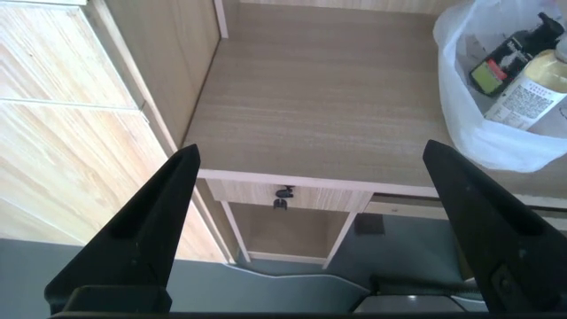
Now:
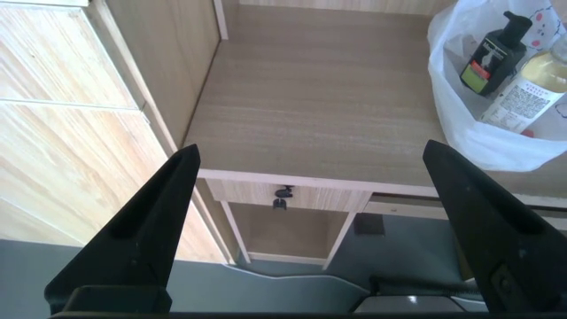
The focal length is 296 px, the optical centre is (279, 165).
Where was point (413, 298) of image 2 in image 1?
[413, 297]
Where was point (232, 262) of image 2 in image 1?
[232, 261]
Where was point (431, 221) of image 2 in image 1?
[432, 222]
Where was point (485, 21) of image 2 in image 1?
[489, 21]
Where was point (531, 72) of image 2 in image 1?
[534, 72]
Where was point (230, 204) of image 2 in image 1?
[231, 204]
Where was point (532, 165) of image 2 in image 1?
[537, 164]
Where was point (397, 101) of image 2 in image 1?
[398, 101]
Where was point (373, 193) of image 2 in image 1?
[374, 193]
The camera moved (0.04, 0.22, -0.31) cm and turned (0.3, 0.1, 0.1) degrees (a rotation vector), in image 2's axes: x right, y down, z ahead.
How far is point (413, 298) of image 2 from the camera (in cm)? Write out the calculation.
Match in image 1: (413, 297)
Lens distortion: small
Without the rotation = (413, 297) rotated by (-0.3, -0.1, -0.1) degrees = (413, 299)
Shift in y = 299 - 298 = 1 px, too small to triangulate
Depth ≈ 97.5 cm
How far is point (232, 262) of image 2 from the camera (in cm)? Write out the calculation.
Match in image 1: (232, 261)
Lens distortion: small
Without the rotation = (232, 261) rotated by (-0.3, -0.1, -0.1) degrees = (232, 263)
Shift in y = 263 - 262 = 1 px, too small to triangulate
Depth ≈ 99.4 cm
